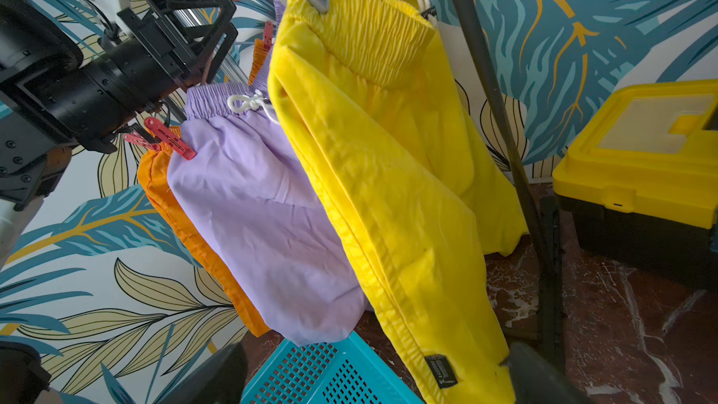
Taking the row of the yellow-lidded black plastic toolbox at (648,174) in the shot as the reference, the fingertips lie below it.
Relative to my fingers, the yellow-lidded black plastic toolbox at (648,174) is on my right.
